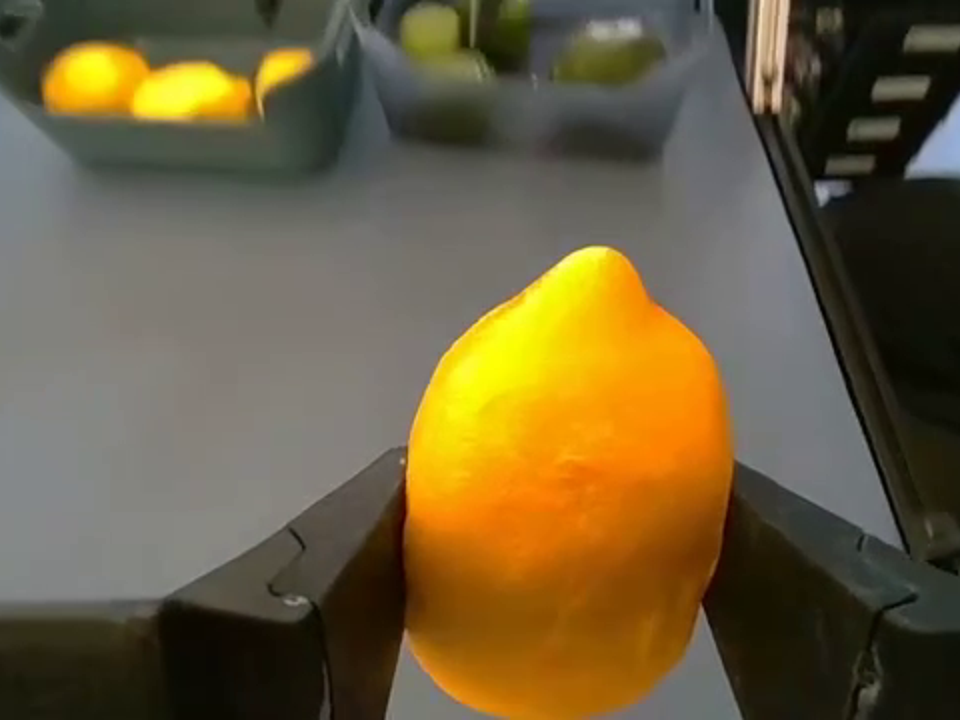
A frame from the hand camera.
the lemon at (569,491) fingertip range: 3.0 cm.
